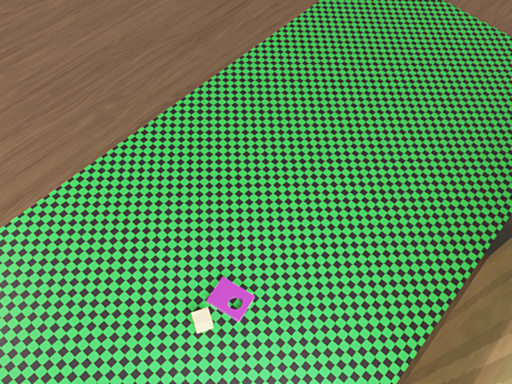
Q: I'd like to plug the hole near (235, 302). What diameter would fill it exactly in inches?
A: 1.3
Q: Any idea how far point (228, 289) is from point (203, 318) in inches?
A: 3.5
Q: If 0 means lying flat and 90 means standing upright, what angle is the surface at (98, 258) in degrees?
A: 0
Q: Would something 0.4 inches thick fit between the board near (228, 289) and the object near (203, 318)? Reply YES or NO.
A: YES.
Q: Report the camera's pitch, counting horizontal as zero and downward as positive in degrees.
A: 58
